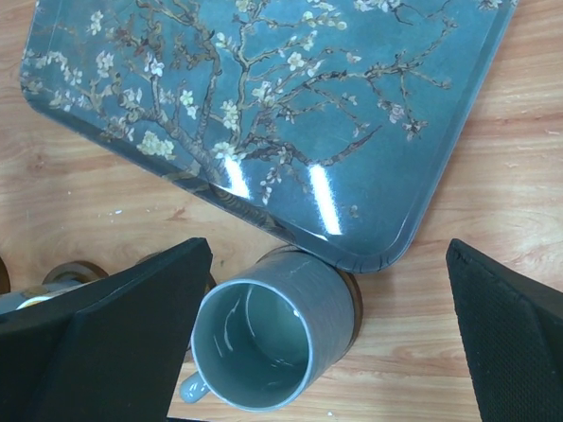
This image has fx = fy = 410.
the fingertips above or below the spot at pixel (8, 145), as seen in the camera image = below
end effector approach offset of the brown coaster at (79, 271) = 0.128 m
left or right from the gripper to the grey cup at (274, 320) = left
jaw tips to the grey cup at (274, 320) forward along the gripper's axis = 0.061 m
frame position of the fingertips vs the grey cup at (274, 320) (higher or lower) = higher
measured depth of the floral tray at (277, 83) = 0.352 m
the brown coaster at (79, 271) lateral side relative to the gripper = left
